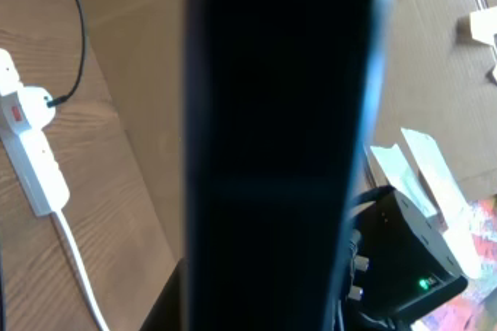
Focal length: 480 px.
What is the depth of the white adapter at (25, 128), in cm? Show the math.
True span ≈ 6.3 cm
Edges: (2, 139), (54, 116)
Apparent span = √((54 - 2)² + (139 - 116)²) = 57 px
Distance from the camera = focal length × true span / apparent span = 480 × 6.3 / 57 = 53.1 cm
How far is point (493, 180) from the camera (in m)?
0.908
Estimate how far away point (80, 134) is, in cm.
76.9
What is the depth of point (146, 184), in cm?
99.4
